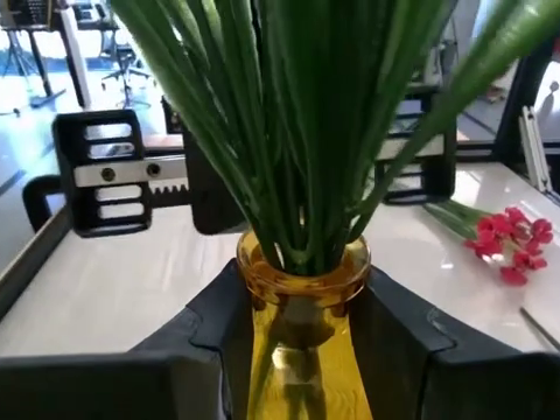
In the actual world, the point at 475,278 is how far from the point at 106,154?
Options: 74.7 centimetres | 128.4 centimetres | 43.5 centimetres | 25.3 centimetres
43.5 centimetres
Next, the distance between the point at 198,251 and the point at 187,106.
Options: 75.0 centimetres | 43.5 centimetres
43.5 centimetres
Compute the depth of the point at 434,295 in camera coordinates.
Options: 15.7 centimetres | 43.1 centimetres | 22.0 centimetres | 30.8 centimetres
43.1 centimetres
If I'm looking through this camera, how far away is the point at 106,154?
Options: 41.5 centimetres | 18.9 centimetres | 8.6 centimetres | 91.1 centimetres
18.9 centimetres
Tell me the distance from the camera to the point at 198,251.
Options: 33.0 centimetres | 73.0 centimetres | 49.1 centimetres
49.1 centimetres
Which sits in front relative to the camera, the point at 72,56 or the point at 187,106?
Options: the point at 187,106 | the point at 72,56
the point at 187,106
